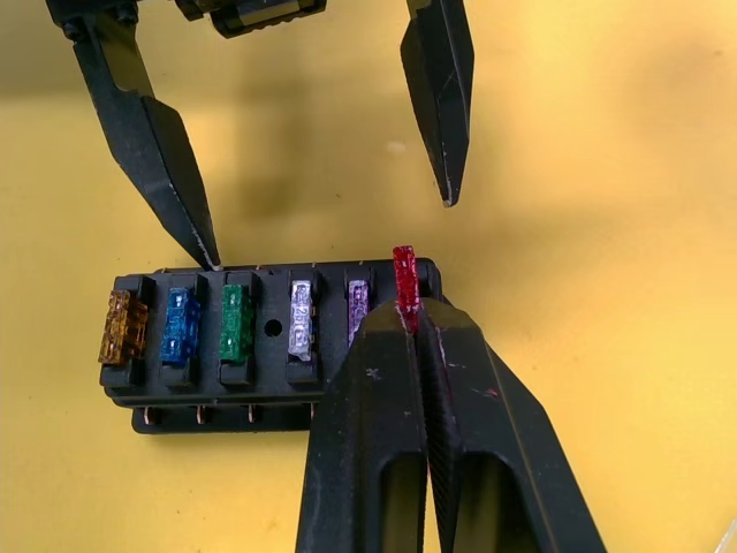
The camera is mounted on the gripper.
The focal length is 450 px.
The tiny red blade fuse at pixel column 404, row 278 and the spot at pixel column 468, row 272 sit about 0.050 m from each other.
The nearer to the camera, of the tiny red blade fuse at pixel column 404, row 278 and the spot at pixel column 185, row 431, is the tiny red blade fuse at pixel column 404, row 278.
Between the spot at pixel column 108, row 318 and the spot at pixel column 468, row 272, the more distant from the lens is the spot at pixel column 468, row 272.
As the crow flies, the spot at pixel column 255, row 417 to the spot at pixel column 185, row 431 is 0.022 m.
From where the picture was taken, the spot at pixel column 453, row 235 is about 0.155 m away.
